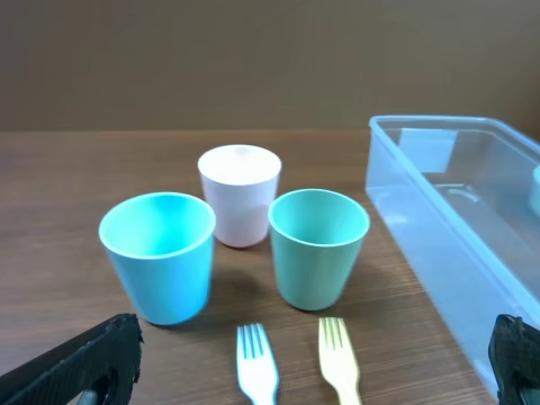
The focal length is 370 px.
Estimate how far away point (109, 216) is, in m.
0.26
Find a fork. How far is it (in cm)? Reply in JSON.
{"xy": [336, 359], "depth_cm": 27.2}
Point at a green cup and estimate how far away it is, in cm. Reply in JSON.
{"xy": [320, 221], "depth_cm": 32.9}
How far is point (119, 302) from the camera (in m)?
0.30
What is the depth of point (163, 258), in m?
0.23
